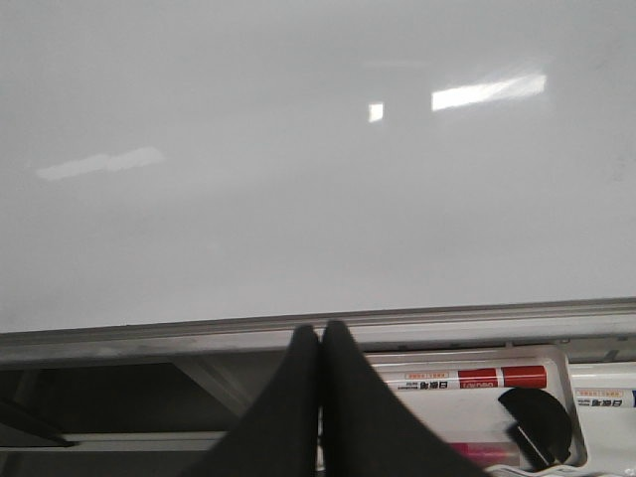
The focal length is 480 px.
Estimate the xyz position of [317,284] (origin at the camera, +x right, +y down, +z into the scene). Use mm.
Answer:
(-3, 31, 266)

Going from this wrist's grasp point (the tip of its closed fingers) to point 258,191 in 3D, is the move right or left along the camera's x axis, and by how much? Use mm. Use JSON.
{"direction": "left", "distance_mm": 33}

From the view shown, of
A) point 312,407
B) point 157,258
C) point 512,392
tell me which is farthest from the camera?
point 512,392

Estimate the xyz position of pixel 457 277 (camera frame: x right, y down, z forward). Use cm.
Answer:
(7.0, 2.6, 25.2)

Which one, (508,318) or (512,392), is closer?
(508,318)

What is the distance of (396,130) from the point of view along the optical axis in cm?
23.0

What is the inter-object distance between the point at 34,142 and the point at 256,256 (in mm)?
133

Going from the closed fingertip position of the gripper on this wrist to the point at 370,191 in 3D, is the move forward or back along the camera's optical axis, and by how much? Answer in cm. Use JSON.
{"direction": "forward", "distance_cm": 12.5}

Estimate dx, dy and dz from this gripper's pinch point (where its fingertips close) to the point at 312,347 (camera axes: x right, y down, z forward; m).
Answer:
(-0.003, -0.008, -0.019)

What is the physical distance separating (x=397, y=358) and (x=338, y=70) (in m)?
0.26

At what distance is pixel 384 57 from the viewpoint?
0.22 metres

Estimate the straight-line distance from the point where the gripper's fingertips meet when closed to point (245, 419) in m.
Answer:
0.04

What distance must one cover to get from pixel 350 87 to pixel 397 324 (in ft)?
0.42

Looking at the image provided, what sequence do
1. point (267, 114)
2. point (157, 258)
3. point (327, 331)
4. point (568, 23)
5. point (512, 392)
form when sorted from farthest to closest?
point (512, 392), point (157, 258), point (267, 114), point (568, 23), point (327, 331)

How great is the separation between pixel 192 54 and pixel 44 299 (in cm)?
17.5

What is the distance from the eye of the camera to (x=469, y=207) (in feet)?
0.78

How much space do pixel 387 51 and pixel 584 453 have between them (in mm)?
309

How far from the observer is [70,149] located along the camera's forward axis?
0.26 meters

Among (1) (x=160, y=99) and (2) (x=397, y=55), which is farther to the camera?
(1) (x=160, y=99)

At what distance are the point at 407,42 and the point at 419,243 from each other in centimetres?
9.6

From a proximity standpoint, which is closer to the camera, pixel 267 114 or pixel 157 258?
pixel 267 114

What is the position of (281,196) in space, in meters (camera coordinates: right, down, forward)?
(-0.021, -0.016, 0.250)

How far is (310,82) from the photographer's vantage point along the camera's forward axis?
0.23 m

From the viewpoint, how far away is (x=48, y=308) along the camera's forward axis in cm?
29.6

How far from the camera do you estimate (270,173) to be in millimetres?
247

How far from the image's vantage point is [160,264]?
274 mm

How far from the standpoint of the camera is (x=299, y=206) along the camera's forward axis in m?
0.25
